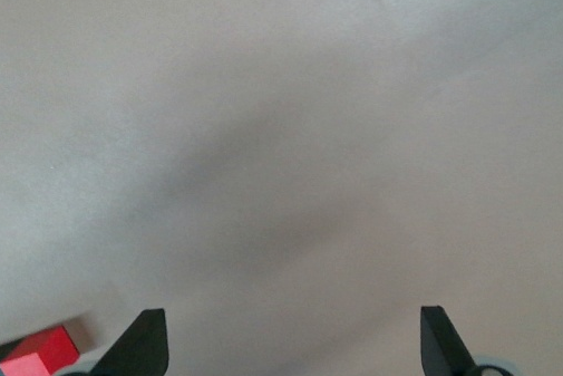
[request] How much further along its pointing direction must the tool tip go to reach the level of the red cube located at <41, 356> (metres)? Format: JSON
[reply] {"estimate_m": 0.171}
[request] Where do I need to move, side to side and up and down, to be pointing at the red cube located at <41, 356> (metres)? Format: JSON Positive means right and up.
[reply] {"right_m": -0.215, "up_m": -0.122}
